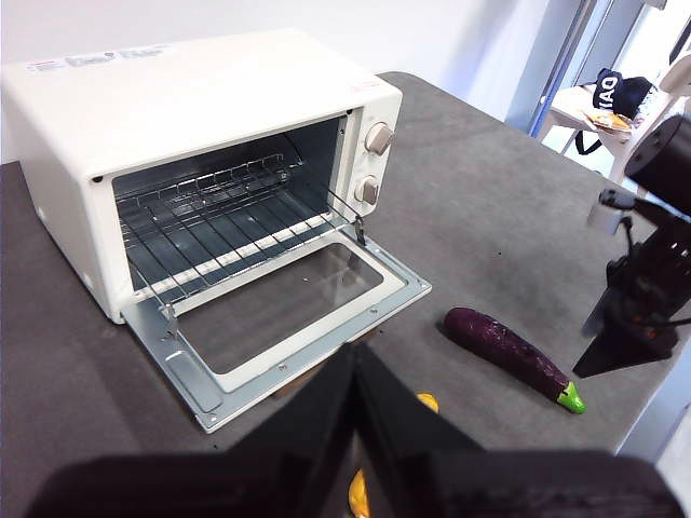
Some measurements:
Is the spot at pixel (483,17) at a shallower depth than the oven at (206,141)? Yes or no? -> No
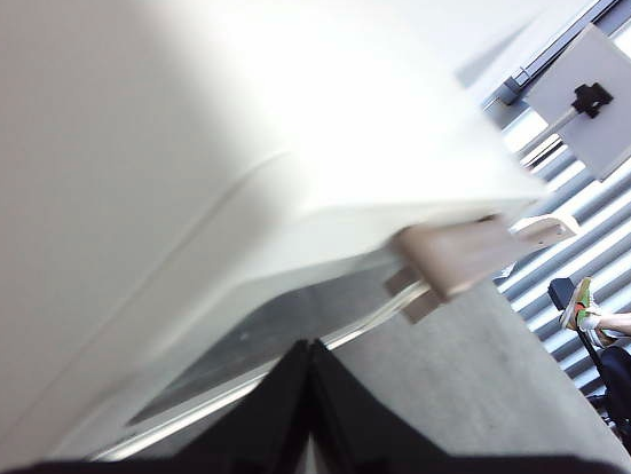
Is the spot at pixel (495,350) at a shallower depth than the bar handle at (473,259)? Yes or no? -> No
